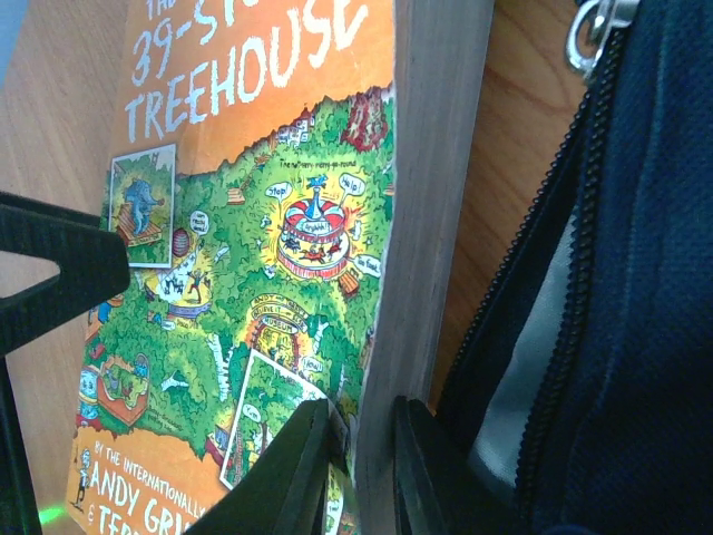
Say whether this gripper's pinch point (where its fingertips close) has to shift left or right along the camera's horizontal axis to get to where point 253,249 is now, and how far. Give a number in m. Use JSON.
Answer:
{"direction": "left", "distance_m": 0.026}

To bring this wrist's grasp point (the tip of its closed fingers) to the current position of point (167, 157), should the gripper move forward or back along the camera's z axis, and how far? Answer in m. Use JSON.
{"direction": "forward", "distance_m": 0.034}

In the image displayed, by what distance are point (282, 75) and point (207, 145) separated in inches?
1.22

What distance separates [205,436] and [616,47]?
0.416 ft

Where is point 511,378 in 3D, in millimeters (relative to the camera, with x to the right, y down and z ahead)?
(31, 22, 87)

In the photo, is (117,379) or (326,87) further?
(117,379)

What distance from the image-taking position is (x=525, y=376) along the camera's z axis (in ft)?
0.280

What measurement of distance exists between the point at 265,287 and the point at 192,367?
3.8cm

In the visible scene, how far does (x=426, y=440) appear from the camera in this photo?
0.069 m

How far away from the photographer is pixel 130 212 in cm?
14.2

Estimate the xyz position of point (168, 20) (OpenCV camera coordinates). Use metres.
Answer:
(-0.057, -0.074, 0.131)

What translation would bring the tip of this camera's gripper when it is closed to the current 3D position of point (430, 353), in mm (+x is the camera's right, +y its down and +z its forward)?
(15, -15, 1)

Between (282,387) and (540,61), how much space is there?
0.290 feet

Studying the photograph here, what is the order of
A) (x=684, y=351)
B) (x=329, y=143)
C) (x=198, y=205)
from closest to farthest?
1. (x=684, y=351)
2. (x=329, y=143)
3. (x=198, y=205)

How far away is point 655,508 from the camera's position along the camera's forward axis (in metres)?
0.071

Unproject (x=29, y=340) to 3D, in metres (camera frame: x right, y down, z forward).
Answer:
(-0.078, 0.018, 0.103)

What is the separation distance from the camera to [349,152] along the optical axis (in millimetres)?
88

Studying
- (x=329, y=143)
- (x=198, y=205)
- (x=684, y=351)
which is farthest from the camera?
(x=198, y=205)

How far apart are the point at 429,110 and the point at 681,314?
5.5 cm

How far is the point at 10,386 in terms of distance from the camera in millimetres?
280

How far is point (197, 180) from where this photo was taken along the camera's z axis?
12.0 cm

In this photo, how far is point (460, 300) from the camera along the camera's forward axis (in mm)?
97

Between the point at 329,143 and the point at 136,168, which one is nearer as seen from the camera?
the point at 329,143

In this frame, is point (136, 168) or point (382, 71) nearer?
point (382, 71)

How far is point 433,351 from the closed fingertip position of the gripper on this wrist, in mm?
22

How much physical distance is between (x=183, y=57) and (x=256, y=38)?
0.033 metres

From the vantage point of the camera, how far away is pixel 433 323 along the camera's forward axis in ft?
0.316
